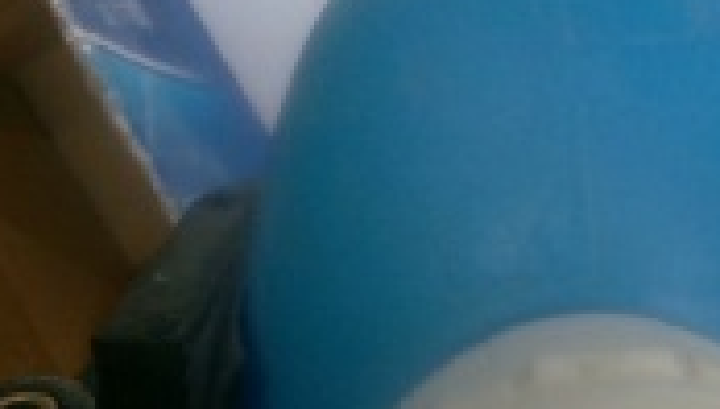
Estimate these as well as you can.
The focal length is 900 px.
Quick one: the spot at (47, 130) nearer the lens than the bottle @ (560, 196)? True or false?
False.
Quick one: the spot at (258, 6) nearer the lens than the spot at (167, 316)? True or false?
False.
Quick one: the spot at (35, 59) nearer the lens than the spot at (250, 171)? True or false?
False.
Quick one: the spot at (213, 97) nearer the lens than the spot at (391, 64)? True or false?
False.
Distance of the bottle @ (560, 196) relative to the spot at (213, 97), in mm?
Around 319mm.
